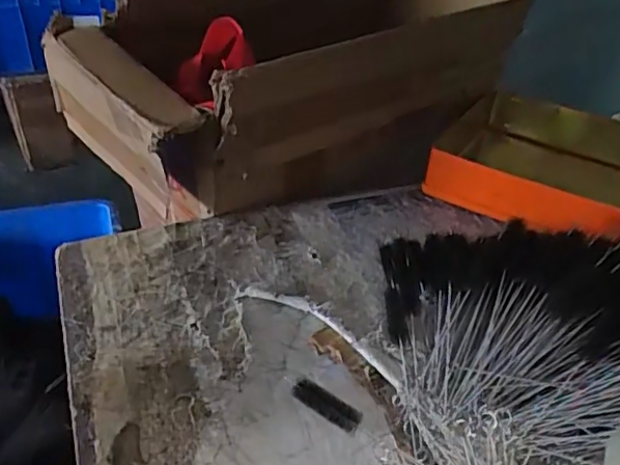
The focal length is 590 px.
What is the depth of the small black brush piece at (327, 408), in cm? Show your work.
Edge pixels: (294, 384), (358, 425)
Actual size ≈ 6.3 cm
Size in the image = √((358 - 294)² + (425 - 384)²) = 76 px
Distance from the camera = focal length × actual size / size in the image = 590 × 6.3 / 76 = 48.9 cm
